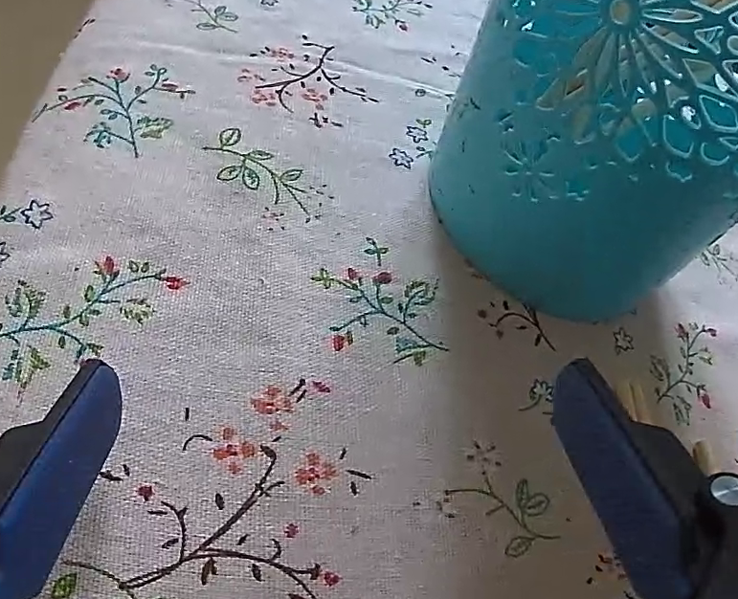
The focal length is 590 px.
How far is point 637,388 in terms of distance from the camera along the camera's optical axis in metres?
0.184

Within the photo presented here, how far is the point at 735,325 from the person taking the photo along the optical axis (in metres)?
0.218

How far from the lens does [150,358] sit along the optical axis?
13.8 centimetres

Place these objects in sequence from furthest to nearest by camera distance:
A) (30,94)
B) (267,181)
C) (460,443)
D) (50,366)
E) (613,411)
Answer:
(30,94)
(267,181)
(460,443)
(50,366)
(613,411)

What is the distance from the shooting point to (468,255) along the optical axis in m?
0.192

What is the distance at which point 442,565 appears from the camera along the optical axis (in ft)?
0.435

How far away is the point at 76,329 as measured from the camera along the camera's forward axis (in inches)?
5.27

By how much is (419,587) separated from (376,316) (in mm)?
77

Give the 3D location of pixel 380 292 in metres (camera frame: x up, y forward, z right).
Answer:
(0.002, 0.174, 0.003)

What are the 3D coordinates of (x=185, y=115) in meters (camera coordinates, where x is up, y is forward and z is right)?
(0.062, 0.187, -0.063)

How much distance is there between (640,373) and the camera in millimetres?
188

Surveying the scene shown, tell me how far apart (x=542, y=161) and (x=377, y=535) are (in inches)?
4.13

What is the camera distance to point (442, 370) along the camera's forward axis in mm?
165

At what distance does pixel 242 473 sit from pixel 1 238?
0.297ft

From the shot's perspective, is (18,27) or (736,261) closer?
(736,261)

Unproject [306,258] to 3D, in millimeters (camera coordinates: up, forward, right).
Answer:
(12, 171, -18)

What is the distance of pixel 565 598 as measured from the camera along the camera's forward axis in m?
0.135

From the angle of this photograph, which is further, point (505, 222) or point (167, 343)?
point (505, 222)

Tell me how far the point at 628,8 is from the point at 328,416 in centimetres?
12.1

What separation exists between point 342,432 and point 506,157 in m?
0.088

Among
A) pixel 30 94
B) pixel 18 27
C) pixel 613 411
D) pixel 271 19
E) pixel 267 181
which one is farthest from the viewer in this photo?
pixel 18 27

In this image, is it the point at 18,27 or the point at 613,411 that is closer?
the point at 613,411

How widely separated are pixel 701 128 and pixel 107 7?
0.222 meters
